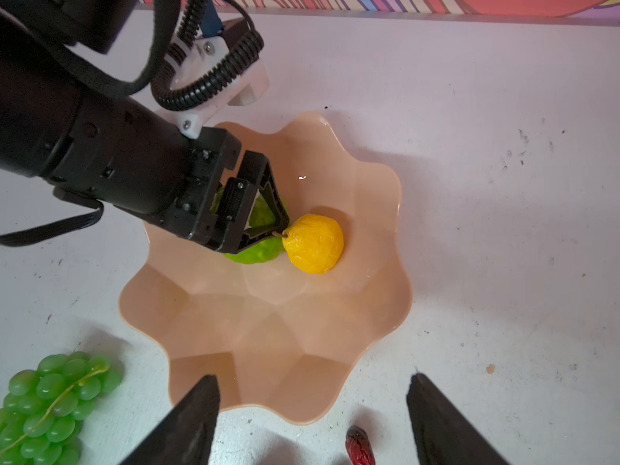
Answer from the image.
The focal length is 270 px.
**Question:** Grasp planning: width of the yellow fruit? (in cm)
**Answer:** 5.3 centimeters.

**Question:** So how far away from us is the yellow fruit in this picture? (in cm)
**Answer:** 22.9 centimeters.

